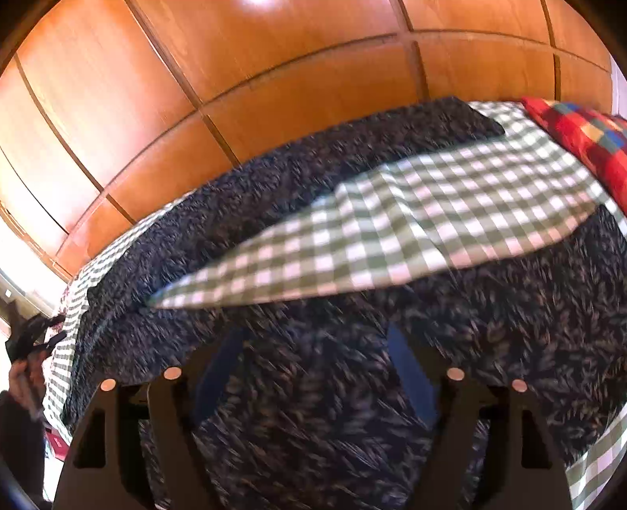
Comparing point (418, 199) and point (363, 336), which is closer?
point (363, 336)

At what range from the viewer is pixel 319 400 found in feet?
0.463

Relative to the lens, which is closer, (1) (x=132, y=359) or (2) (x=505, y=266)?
(2) (x=505, y=266)

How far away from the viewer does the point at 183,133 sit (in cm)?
40.4

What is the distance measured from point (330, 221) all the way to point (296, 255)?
1.89 inches

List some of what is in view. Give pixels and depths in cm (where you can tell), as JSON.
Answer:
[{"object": "pants", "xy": [312, 414], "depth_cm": 13.6}, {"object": "red patchwork blanket", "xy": [582, 132]}]

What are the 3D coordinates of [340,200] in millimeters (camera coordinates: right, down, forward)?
(29, -58, 256)

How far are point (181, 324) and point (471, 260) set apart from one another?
0.279m

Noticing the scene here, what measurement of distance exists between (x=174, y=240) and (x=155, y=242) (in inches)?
2.44

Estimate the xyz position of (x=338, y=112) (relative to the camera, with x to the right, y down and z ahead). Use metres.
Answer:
(0.045, -0.256, 0.388)

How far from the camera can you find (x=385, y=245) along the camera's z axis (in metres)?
0.198

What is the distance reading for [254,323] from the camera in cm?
19.5

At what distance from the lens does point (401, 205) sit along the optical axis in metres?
0.216

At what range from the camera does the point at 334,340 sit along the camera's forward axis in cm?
16.3

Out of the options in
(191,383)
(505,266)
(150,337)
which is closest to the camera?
(191,383)

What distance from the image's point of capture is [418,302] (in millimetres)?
156

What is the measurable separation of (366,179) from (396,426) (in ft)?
0.778

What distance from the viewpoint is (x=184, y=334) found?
0.216 m
